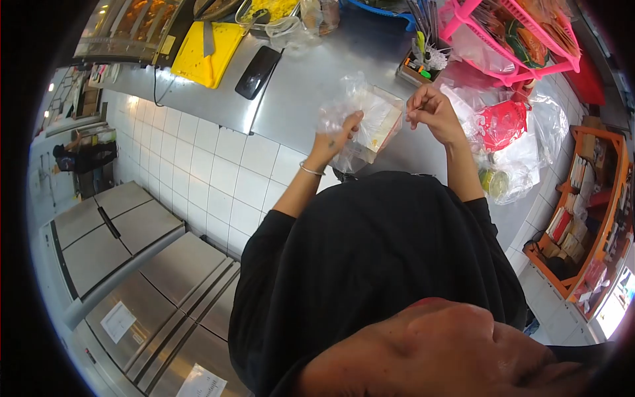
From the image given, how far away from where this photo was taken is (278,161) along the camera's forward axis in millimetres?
1502

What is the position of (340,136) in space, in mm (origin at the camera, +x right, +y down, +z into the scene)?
(0, -110, 358)

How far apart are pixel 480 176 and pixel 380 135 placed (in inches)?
13.42

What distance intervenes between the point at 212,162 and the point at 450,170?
1.888 meters

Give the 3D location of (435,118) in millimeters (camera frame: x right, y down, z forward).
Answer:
(165, -136, 305)

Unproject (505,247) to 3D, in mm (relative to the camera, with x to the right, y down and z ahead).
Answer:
(640, 194, 576)

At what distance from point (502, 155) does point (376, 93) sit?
421 millimetres

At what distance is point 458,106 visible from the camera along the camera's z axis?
1.407ft

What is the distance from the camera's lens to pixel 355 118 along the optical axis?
1.197 ft

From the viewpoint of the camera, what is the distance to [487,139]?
418 mm

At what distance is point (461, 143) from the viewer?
0.319 m

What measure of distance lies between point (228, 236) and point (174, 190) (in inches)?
38.09

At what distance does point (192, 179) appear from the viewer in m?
1.690

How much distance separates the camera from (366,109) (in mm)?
378

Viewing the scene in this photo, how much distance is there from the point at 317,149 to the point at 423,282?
11.40 inches

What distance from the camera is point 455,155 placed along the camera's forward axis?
1.129ft

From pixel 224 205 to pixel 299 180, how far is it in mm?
1690

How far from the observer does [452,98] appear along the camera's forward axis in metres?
0.425

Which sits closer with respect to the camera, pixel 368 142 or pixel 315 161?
pixel 315 161
